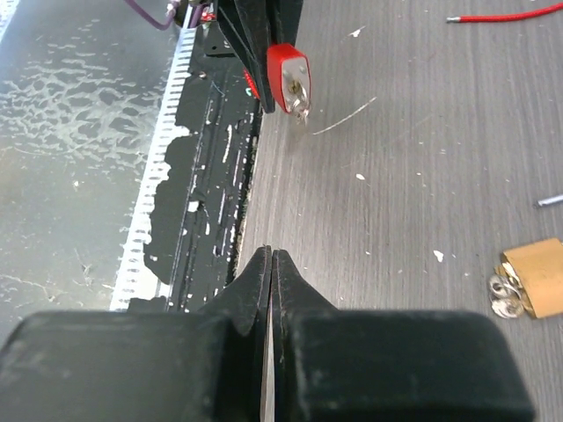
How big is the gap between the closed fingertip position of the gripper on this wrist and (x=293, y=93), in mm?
103

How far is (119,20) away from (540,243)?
1.976ft

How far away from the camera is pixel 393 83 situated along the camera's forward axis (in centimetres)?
38.0

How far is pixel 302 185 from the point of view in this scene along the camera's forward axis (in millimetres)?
366

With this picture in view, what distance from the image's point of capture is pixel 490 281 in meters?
0.29

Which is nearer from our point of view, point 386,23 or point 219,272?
point 219,272

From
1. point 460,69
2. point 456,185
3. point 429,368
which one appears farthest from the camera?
point 460,69

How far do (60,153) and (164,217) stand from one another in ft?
0.64

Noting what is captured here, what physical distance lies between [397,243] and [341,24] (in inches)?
11.09

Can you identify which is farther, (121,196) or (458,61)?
(121,196)

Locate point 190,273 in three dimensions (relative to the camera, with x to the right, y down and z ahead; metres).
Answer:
(-0.091, 0.062, 0.365)

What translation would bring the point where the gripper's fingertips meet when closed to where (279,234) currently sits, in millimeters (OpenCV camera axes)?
(5, 2, 206)

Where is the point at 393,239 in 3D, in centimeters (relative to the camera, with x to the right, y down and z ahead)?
(11.1, 2.3, 32.7)

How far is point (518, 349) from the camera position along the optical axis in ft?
0.91

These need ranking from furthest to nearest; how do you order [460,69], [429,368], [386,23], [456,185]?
[386,23] > [460,69] > [456,185] > [429,368]

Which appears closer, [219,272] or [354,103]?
[219,272]

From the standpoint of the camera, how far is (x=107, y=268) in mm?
384

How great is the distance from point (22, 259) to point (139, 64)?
0.966ft

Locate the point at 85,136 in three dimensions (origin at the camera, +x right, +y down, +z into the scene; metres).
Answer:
(-0.253, -0.104, 0.455)

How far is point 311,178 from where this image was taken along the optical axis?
366mm

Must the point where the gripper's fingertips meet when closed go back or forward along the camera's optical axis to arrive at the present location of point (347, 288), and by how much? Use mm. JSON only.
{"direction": "forward", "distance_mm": 173}

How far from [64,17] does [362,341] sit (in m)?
0.70

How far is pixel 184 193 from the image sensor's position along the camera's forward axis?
1.289 ft

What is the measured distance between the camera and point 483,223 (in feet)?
1.03

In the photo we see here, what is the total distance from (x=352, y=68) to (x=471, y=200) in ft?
0.65

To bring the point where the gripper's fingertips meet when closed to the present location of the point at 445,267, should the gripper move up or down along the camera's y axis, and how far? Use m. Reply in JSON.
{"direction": "down", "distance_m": 0.030}

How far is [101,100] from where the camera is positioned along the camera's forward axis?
0.47m
